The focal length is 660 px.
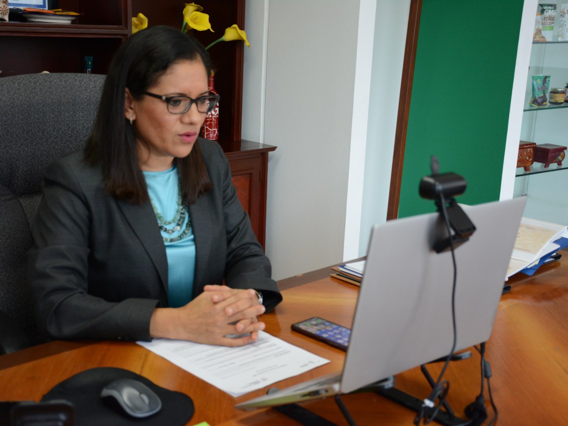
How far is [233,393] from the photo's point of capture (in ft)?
3.36

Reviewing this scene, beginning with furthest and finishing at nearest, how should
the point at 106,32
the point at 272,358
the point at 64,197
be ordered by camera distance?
the point at 106,32 → the point at 64,197 → the point at 272,358

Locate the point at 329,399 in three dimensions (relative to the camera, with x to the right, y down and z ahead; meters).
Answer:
(0.07, 0.29, 1.05)

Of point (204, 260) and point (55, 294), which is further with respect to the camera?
point (204, 260)

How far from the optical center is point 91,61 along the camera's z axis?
2.65 m

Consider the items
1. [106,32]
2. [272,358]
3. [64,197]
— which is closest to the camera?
[272,358]

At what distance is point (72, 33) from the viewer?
95.0 inches

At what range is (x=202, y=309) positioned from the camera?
1.22 m

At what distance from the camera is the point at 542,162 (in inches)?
134

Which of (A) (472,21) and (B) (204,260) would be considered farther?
(A) (472,21)

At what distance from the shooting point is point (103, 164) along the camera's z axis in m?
1.45

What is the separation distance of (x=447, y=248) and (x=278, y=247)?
85.9 inches

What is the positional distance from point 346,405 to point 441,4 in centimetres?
201

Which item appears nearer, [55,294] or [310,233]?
[55,294]

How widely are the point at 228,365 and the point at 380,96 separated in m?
2.04

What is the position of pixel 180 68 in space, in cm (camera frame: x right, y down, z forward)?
(-22, -31, 143)

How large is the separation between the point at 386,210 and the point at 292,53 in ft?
2.80

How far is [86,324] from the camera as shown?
3.97 ft

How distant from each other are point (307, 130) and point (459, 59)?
26.3 inches

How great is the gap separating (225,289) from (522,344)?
1.92 ft

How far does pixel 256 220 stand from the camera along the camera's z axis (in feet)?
9.87

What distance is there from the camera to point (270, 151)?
116 inches

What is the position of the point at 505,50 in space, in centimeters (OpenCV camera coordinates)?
(84, -62, 254)
